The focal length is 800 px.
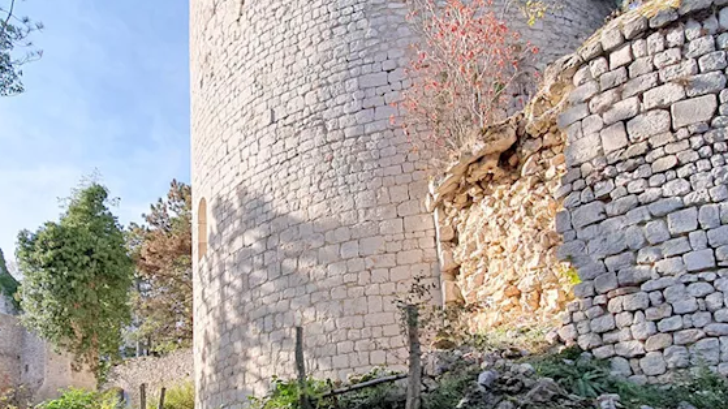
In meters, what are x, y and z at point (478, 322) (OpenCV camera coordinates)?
(1.18, 1.23, 8.45)

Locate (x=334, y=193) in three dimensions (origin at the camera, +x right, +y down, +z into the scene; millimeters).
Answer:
(-413, -148, 10420)

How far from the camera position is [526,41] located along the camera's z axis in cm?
1130

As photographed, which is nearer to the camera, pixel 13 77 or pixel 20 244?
pixel 13 77

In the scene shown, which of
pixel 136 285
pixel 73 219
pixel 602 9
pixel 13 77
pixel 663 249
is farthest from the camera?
pixel 136 285

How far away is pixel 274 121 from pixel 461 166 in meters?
3.34

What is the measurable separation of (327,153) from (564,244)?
4.10 metres

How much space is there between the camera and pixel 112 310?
18.3m

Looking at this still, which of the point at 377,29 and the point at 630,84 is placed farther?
the point at 377,29

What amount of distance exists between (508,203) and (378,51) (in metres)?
3.43

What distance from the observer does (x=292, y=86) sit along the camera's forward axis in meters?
11.1

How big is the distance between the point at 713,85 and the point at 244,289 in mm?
6642

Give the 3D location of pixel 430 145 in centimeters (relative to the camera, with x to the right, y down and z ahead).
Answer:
(83, -77, 1035)

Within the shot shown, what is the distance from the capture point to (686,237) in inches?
261

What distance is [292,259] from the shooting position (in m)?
10.5

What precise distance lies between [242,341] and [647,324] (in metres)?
5.83

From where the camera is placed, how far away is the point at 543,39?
1143 centimetres

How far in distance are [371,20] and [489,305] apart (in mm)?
4529

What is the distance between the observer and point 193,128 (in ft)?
43.1

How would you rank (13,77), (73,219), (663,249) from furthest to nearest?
(73,219)
(13,77)
(663,249)

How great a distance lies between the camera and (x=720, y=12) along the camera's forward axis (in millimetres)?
6872

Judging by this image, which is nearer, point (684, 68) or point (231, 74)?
point (684, 68)

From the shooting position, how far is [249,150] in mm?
11443
